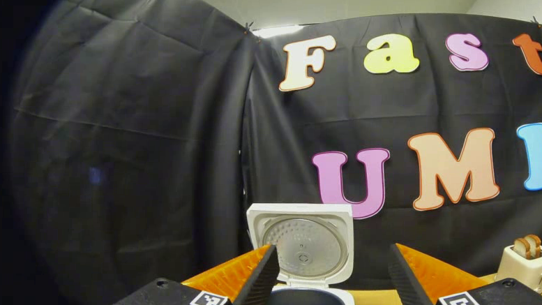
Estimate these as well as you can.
Figure out whether the surface at 204,37 or the surface at 423,148 is nearer the camera.
Answer: The surface at 423,148.
what depth is the surface at 261,242 at
Answer: Around 49.3cm.
How far is the surface at 423,148 to the surface at 261,242?
Answer: Around 59.2cm.
Estimate how far the surface at 477,154 lies from the surface at 204,37 in the physical scene.
Answer: Around 118.0cm.
The surface at 231,207 to the surface at 412,194, how far?
Answer: Around 68.0cm.
From the camera's point of view, is the surface at 288,93 or the surface at 477,154 farther away?
Answer: The surface at 288,93.
Order the surface at 412,194 and the surface at 231,207 by distance to the camera: which is closest?
Answer: The surface at 412,194.
